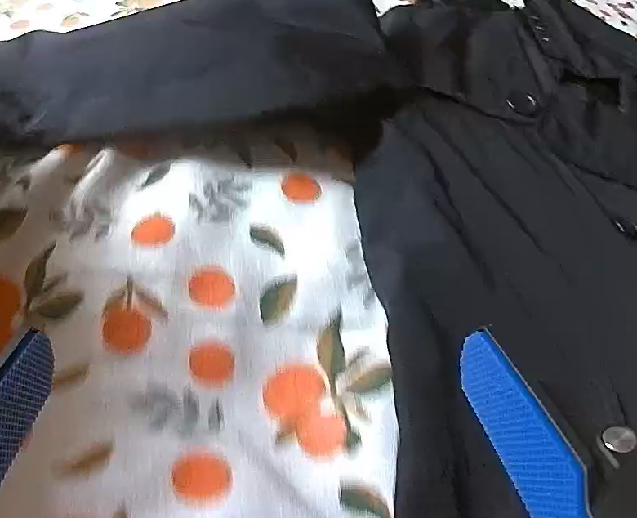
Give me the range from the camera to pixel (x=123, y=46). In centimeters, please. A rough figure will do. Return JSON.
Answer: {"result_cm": 30}
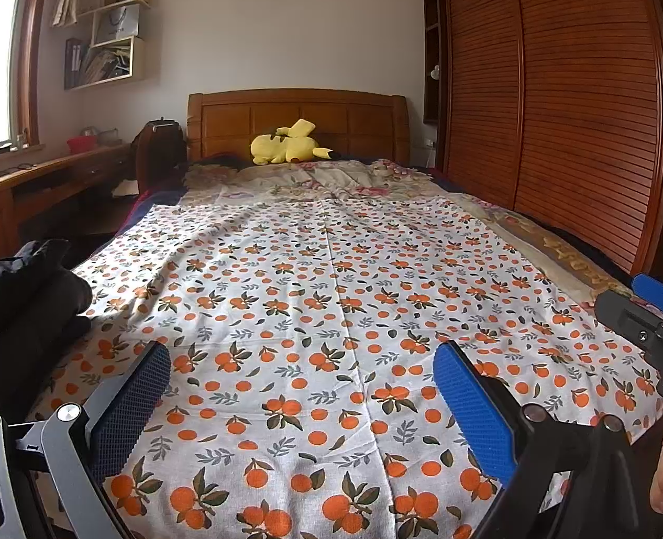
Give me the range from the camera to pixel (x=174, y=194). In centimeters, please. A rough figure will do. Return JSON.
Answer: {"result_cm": 128}
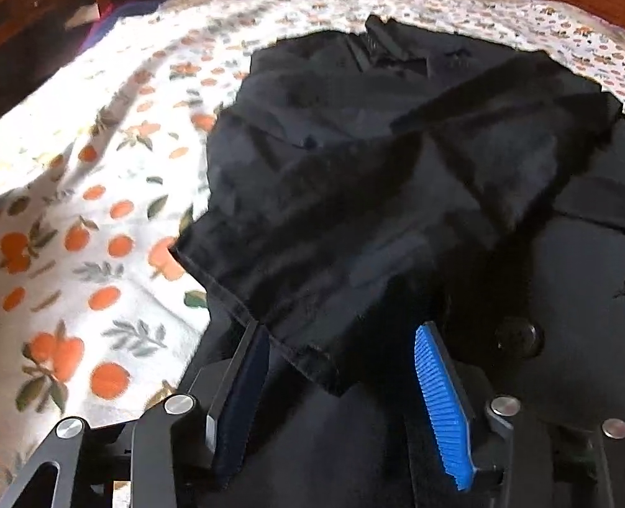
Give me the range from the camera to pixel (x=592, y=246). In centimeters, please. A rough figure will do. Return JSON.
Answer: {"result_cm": 19}
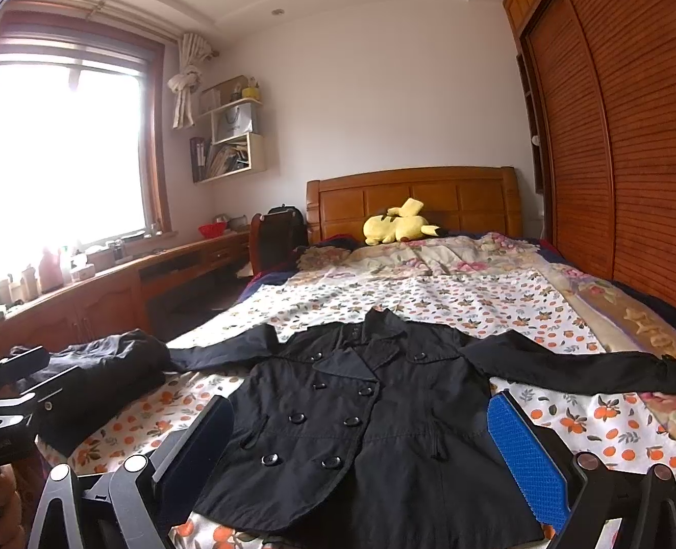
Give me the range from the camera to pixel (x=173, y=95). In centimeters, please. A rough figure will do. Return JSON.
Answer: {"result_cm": 195}
